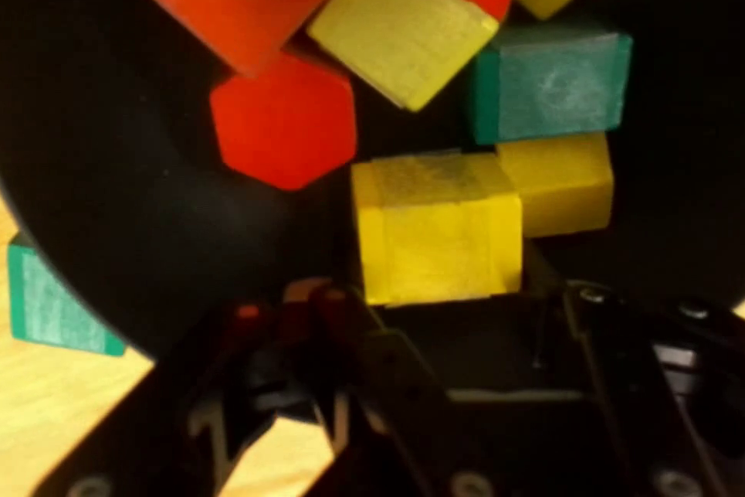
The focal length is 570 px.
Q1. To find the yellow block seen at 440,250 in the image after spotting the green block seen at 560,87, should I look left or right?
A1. left

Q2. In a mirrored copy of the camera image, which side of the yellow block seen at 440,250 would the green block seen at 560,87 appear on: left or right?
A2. left

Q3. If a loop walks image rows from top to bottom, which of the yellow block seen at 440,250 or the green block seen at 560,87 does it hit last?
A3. the yellow block

